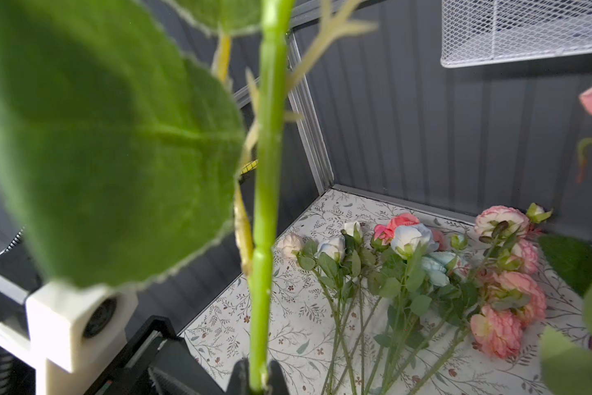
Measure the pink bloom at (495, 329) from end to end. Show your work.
Physical span ~ 6.3 cm
Edge pixels: (491, 356), (498, 312)
Span in the image = sqrt((498 - 491)**2 + (356 - 312)**2) = 45 px
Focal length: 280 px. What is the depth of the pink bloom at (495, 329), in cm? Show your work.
Distance from the camera = focal length * physical span / span in the image = 280 * 6.3 / 45 = 39.2 cm
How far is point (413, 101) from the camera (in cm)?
57.9
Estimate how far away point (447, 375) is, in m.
0.43
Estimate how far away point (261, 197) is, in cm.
7.0
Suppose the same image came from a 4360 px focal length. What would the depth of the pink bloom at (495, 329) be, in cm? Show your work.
Distance from the camera = focal length * physical span / span in the image = 4360 * 6.3 / 45 = 610.4 cm
